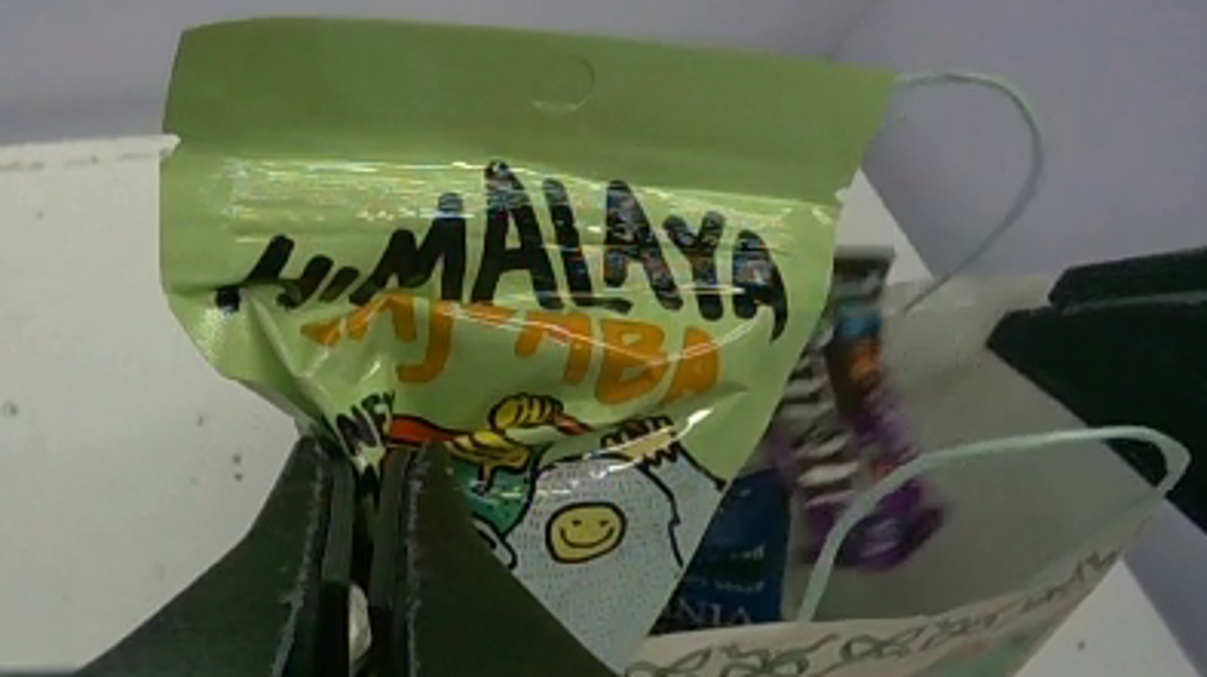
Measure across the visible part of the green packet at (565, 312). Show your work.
True size ~ 8.1 cm
Edges: (164, 188), (782, 379)
Apparent size = sqrt((782 - 164)**2 + (379 - 188)**2) = 647 px
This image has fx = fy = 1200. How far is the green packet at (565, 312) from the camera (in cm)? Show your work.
Depth = focal length * true size / apparent size = 1200 * 8.1 / 647 = 15.0 cm
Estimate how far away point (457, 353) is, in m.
0.141
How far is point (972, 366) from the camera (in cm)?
42.2
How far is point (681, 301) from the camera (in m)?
0.149
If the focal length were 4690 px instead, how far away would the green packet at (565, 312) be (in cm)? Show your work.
Depth = focal length * true size / apparent size = 4690 * 8.1 / 647 = 58.7 cm
